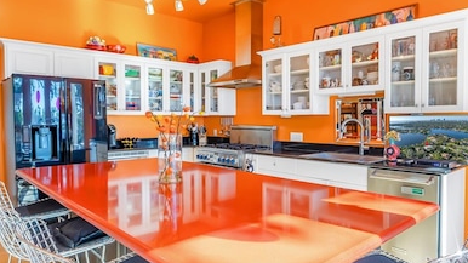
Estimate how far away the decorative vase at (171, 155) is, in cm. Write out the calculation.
Opposite edges: (170, 132), (170, 184)
Physical span ≈ 31.7 cm
Span in pixels = 184 - 132 = 52 px
Focal length ≈ 350 px
Distance from the camera = focal length * physical span / span in pixels = 350 * 31.7 / 52 = 213.4 cm
